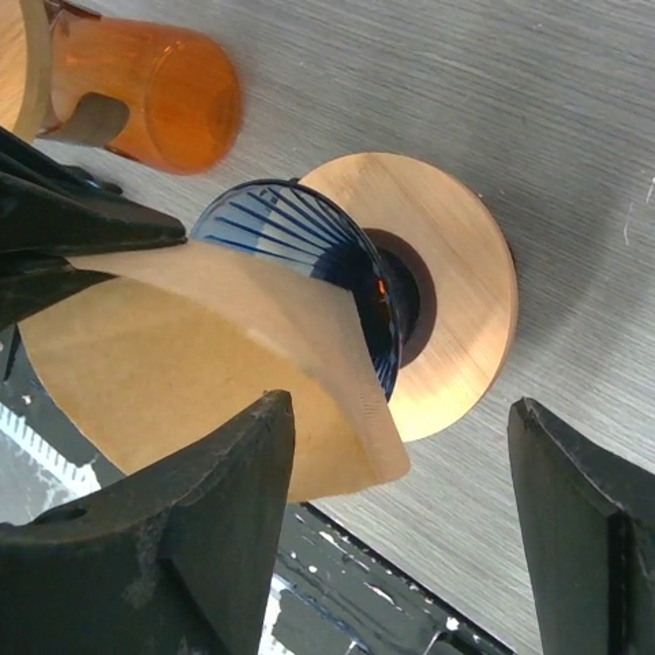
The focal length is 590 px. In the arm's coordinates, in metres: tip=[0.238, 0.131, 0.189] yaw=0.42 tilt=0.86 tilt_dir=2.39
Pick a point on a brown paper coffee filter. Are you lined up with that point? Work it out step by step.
Brown paper coffee filter: at (228, 303)
Going straight down, the gripper lands at: (493, 360)
Offset right in the picture ≈ -0.044 m
Offset up in the picture ≈ 0.026 m
Picture right, in the arm's axes = (cos(yaw), sin(yaw)) = (cos(0.42), sin(0.42)) = (0.913, 0.408)
Picture up, in the arm's axes = (-sin(yaw), cos(yaw)) = (-0.408, 0.913)
Move = offset right · picture right + offset up · picture up = -0.044 · (0.913, 0.408) + 0.026 · (-0.408, 0.913) = (-0.051, 0.006) m
Goal = tip + move = (0.238, 0.131) + (-0.051, 0.006) = (0.187, 0.137) m
Length of the move = √((-0.051)² + 0.006²) = 0.051 m
Lined up (within 0.02 m)? 0.051 ≥ 0.02, so no
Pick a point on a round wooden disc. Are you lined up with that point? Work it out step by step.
Round wooden disc: at (396, 194)
Going straight down, the gripper lands at: (493, 360)
Offset right in the picture ≈ -0.039 m
Offset up in the picture ≈ 0.065 m
Picture right, in the arm's axes = (cos(yaw), sin(yaw)) = (cos(0.42), sin(0.42)) = (0.913, 0.408)
Picture up, in the arm's axes = (-sin(yaw), cos(yaw)) = (-0.408, 0.913)
Move = offset right · picture right + offset up · picture up = -0.039 · (0.913, 0.408) + 0.065 · (-0.408, 0.913) = (-0.062, 0.043) m
Goal = tip + move = (0.238, 0.131) + (-0.062, 0.043) = (0.176, 0.174) m
Length of the move = √((-0.062)² + 0.043²) = 0.075 m
Lined up (within 0.02 m)? 0.075 ≥ 0.02, so no
